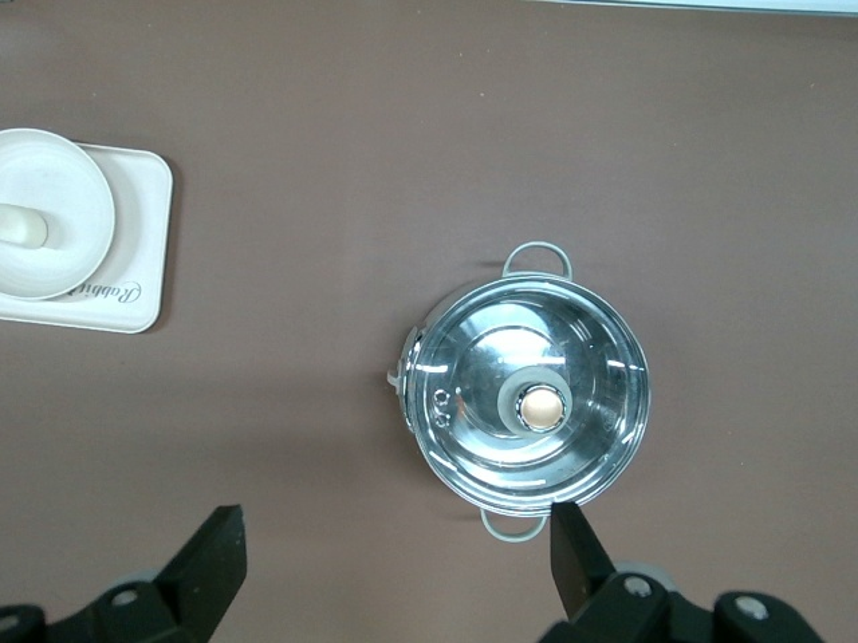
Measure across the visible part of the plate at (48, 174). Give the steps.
Real size ~ 19.1 cm
Edge pixels: (57, 135), (57, 295)
Apparent size = 295 - 135 = 160 px
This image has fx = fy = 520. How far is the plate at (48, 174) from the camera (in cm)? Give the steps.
Distance = focal length * real size / apparent size = 520 * 19.1 / 160 = 62.1 cm
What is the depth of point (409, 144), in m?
0.637
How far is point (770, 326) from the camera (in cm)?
65.8
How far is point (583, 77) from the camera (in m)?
0.640
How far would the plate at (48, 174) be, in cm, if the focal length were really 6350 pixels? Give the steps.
Distance = focal length * real size / apparent size = 6350 * 19.1 / 160 = 758.0 cm
